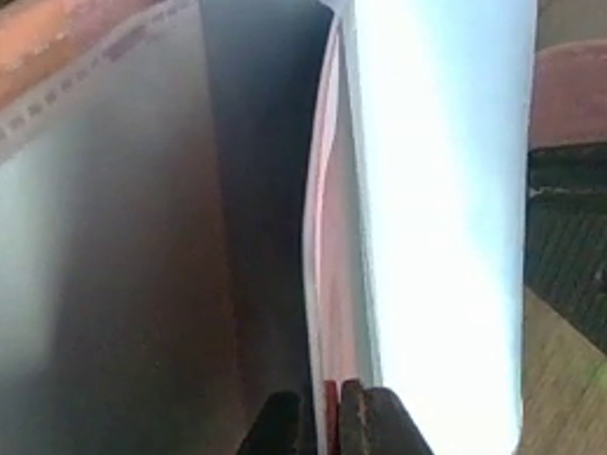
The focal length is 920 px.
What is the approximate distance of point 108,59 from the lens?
8.8 cm

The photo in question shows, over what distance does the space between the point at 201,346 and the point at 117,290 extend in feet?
0.056

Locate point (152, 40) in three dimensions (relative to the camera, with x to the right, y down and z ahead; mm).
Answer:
(-15, -19, 91)

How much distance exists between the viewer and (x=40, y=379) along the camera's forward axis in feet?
0.299

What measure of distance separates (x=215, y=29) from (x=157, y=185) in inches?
0.70

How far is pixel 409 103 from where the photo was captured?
116mm

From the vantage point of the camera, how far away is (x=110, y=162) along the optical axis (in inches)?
3.60

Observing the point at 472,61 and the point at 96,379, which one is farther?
the point at 472,61

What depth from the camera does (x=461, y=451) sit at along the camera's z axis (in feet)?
0.499

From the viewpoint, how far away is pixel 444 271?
133 mm

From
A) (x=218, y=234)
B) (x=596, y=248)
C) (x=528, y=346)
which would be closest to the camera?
(x=218, y=234)

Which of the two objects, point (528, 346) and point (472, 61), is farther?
point (528, 346)

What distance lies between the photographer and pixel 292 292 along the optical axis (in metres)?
0.116

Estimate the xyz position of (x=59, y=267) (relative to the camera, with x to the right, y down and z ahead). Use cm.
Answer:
(-2.3, 0.4, 9.0)

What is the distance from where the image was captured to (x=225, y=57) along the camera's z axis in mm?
98

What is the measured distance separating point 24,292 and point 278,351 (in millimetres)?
38

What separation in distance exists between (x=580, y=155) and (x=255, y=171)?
2.79 inches

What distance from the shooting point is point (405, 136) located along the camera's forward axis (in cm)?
11.8

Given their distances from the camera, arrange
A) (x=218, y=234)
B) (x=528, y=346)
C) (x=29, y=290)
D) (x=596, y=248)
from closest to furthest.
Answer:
(x=29, y=290) < (x=218, y=234) < (x=596, y=248) < (x=528, y=346)

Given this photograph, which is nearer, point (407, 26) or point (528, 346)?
point (407, 26)

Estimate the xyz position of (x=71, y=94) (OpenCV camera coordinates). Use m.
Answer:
(-0.022, -0.013, 0.085)

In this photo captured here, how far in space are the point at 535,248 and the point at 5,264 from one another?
0.304 ft
